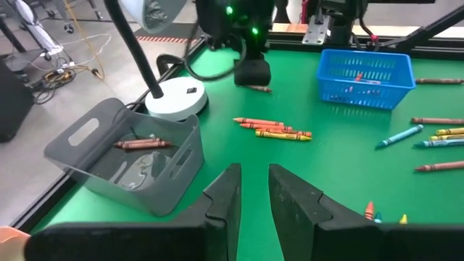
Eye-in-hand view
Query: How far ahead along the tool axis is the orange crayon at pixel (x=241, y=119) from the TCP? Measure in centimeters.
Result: 32.1 cm
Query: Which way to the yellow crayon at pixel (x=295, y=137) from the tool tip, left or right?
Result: Right
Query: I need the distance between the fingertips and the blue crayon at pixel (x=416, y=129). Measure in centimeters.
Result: 37.9 cm
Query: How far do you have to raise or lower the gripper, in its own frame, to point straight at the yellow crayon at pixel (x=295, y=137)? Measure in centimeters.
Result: Down by 8.4 cm
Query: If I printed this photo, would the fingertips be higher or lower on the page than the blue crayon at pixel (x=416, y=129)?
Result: Lower
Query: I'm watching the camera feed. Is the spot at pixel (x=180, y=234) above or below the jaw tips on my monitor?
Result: Below
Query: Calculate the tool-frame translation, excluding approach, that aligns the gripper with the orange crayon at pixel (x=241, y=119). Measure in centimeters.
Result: Right by 0.1 cm / down by 7.1 cm
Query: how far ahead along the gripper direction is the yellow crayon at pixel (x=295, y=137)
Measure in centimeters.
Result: 26.6 cm
